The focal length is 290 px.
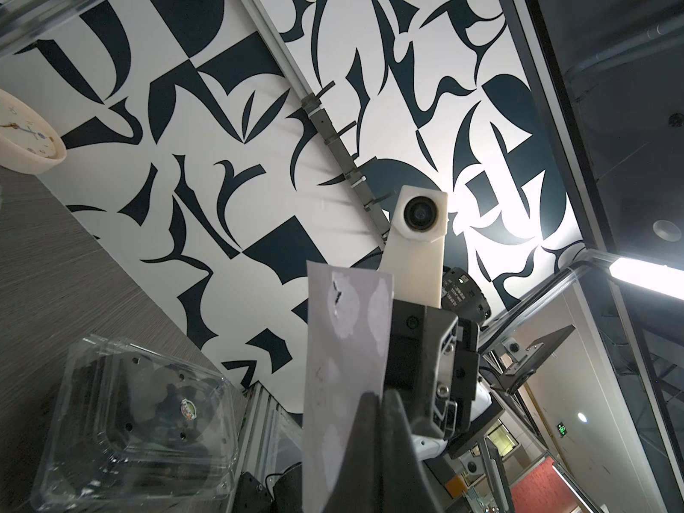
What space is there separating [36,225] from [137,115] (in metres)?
0.242

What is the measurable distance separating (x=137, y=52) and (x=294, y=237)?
0.419 meters

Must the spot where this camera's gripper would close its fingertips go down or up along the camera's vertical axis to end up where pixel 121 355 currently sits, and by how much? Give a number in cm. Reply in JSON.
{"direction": "down", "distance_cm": 5.4}

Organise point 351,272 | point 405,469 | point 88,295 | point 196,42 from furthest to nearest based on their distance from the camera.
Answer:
point 196,42
point 88,295
point 351,272
point 405,469

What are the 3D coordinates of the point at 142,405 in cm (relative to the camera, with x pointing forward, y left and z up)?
(33.5, 20.8, -14.7)

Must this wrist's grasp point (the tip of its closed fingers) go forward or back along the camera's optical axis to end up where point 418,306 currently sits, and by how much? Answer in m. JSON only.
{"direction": "forward", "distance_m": 0.070}

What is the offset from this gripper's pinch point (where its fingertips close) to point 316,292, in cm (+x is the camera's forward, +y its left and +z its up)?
(0.5, 2.0, 3.6)

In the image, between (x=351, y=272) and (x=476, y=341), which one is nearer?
(x=351, y=272)

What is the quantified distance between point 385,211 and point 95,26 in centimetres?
61.2

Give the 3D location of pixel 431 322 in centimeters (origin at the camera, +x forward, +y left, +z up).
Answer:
(15.6, -5.1, -3.4)

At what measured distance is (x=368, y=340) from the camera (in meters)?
0.091

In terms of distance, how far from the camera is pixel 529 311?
0.748m

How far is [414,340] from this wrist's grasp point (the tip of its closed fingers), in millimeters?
73

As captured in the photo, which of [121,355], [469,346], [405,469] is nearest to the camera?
[405,469]

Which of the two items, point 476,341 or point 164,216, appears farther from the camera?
point 164,216

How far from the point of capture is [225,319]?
0.679 m

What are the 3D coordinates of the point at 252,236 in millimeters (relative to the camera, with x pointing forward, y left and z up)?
(646, 188, 43)

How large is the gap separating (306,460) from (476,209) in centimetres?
70.6

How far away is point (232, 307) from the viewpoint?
26.60 inches

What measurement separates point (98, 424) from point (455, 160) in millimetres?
711

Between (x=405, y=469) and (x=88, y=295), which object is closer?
(x=405, y=469)

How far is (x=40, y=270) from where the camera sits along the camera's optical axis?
1.413 ft

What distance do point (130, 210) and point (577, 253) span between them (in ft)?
3.600

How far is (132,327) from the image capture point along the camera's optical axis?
0.505 meters

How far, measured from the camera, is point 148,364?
370mm

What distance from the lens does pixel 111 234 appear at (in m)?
0.615

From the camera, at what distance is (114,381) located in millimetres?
325
